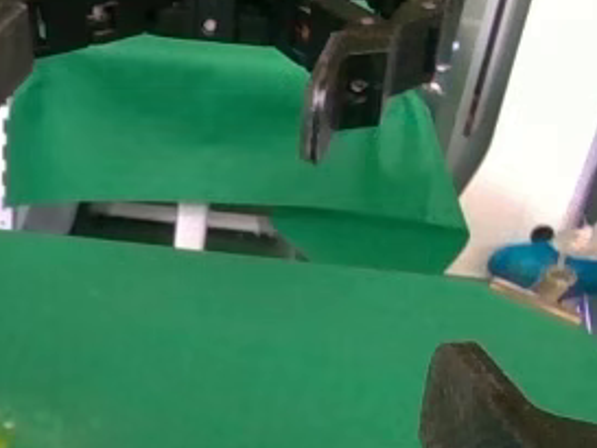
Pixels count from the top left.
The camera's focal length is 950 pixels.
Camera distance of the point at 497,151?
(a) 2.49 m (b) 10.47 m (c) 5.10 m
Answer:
a
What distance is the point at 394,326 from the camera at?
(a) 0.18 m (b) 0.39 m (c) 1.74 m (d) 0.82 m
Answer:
d
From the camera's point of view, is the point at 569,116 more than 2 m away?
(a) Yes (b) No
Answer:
a
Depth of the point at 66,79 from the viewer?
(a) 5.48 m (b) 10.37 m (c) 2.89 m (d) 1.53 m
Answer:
d
